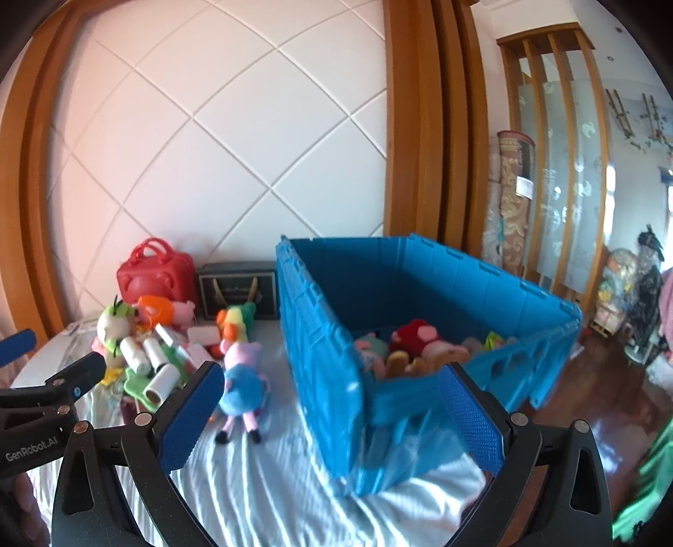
In this image, the depth of the rolled rug at pixel (511,202) is roughly 97.7cm.
In camera coordinates, the spot at pixel (162,297) has a depth of 69.1cm.
The camera sees the spot at pixel (237,372) at a depth of 45.1cm.
